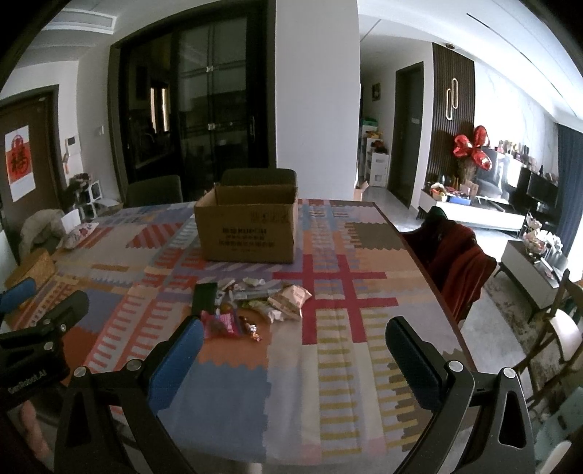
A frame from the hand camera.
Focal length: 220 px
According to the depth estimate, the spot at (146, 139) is 1609 millimeters from the camera.
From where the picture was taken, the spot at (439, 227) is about 670 millimeters away.
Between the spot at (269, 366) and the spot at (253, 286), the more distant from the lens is the spot at (253, 286).
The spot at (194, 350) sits 92 millimeters from the camera.
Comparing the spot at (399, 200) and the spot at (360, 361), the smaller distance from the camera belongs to the spot at (360, 361).
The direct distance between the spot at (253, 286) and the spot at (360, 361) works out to 266 millimeters.
